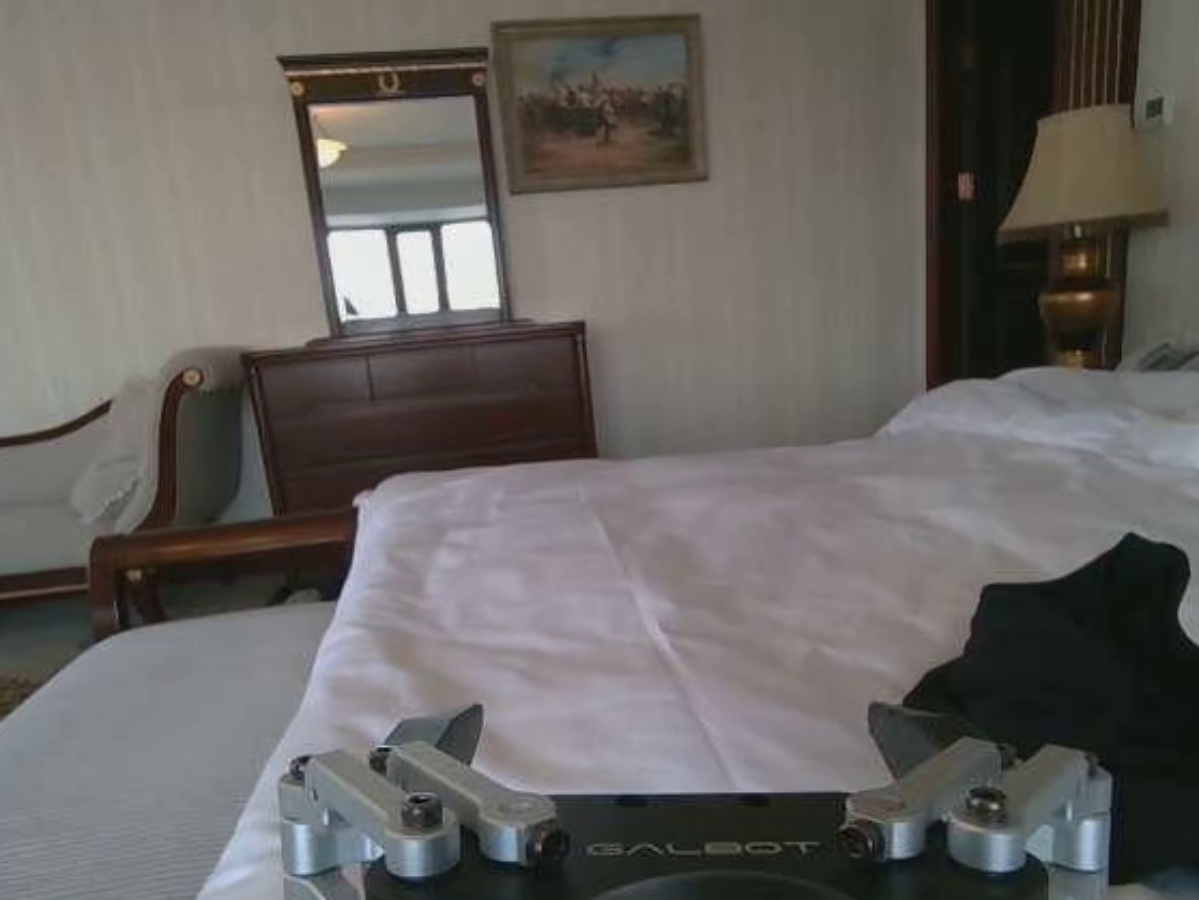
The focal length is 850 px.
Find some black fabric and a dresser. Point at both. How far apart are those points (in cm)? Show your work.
Black fabric: at (1079, 660), depth ≈ 48.0 cm
Dresser: at (357, 413), depth ≈ 287.7 cm
Difference across the image ≈ 127.0 cm
Depth difference = 287.7 - 48.0 = 239.7 cm
Distance = √(difference across the image² + depth difference²) = √(127.0² + 239.7²) = 271.3 cm
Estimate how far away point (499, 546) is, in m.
1.014
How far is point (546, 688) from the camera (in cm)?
63.0
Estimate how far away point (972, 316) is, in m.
3.517
